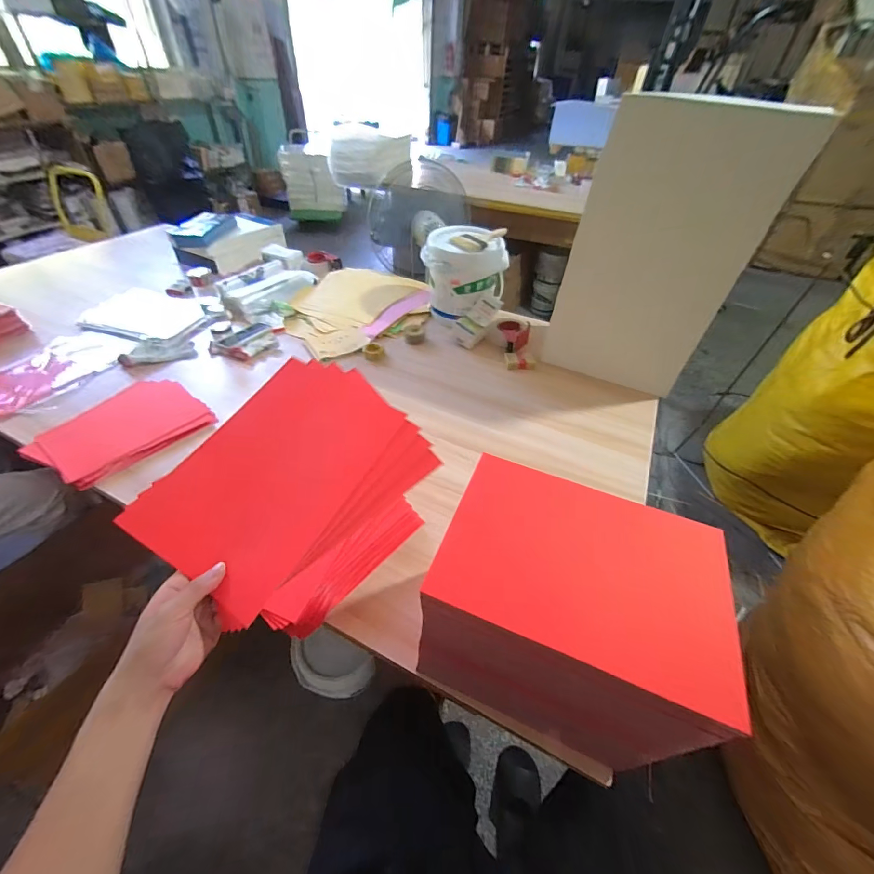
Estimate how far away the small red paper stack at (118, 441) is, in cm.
90.9
